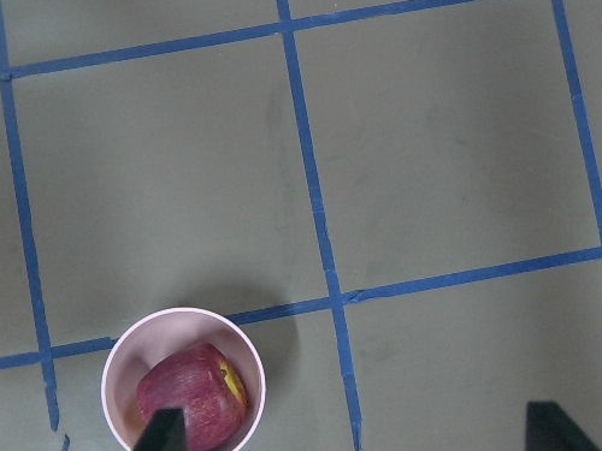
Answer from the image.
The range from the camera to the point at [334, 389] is 46.4 cm.
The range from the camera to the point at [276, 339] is 46.6 cm.
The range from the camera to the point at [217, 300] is 46.8 cm.
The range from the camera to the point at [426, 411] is 46.3 cm.
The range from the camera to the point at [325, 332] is 46.6 cm.
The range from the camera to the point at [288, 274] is 46.7 cm.
